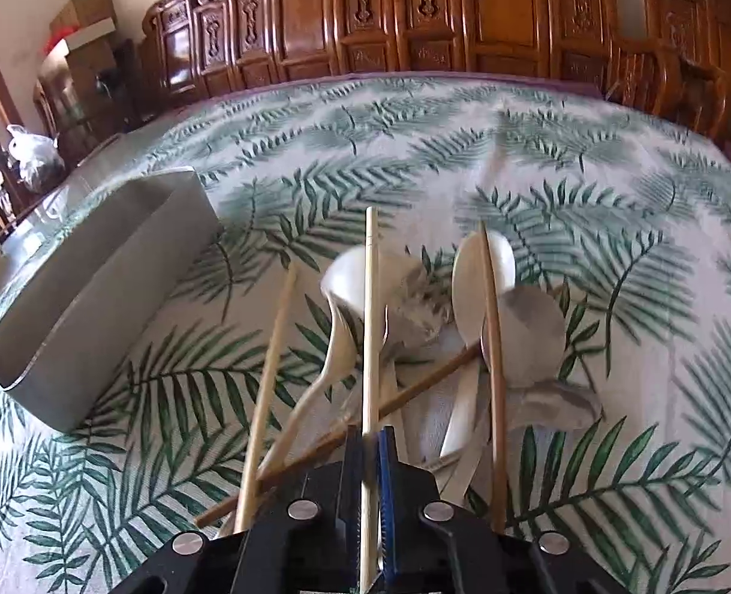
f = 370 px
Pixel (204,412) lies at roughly 0.164 m from the camera.
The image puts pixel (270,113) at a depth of 0.510 m.
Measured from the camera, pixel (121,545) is 0.115 m away.
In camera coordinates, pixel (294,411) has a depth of 0.154 m.
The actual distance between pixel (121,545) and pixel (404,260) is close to 0.200 m.
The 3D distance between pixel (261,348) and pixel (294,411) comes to 0.045 m.
